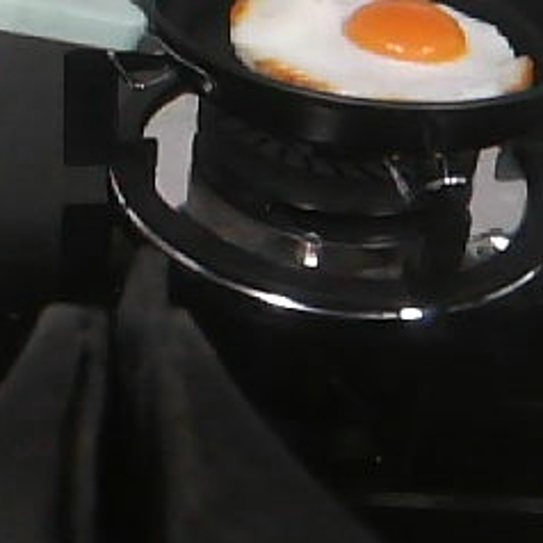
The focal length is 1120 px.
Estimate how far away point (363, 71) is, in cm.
38.8
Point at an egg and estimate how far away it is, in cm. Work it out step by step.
Position in the image: (357, 39)
Edges: (232, 27), (516, 55)
Size in pixels = √((516 - 232)² + (55 - 27)²) = 285 px
Actual size ≈ 10.2 cm
Distance = focal length · actual size / size in pixels = 1120 · 10.2 / 285 = 40.1 cm
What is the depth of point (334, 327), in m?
0.378
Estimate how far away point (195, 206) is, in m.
0.419
